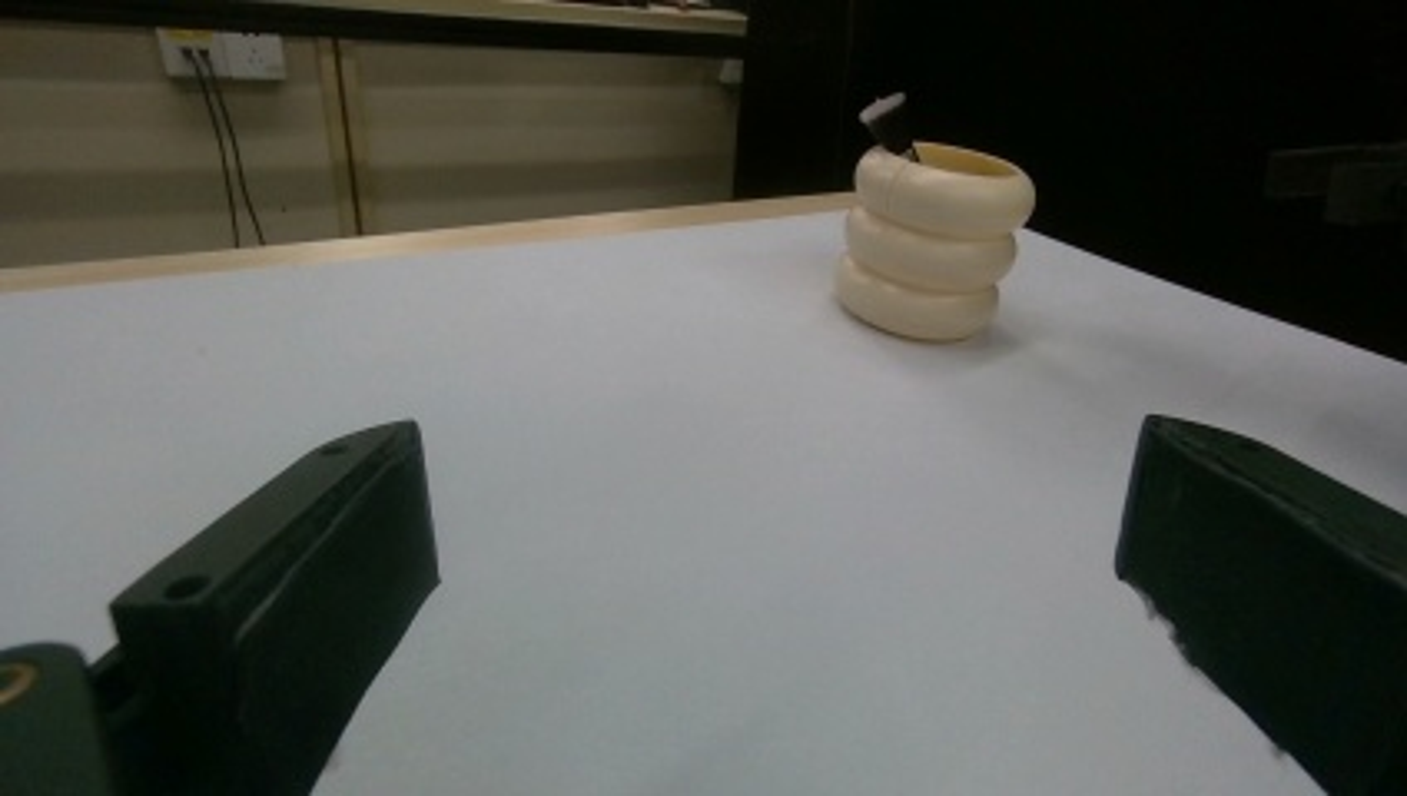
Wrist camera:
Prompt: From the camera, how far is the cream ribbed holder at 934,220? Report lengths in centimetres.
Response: approximately 38.9 centimetres

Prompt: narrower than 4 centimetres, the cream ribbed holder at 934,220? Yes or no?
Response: no

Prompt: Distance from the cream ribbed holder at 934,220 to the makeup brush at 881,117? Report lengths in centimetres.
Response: approximately 6.5 centimetres

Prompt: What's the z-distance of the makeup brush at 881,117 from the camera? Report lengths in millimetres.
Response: approximately 397 millimetres

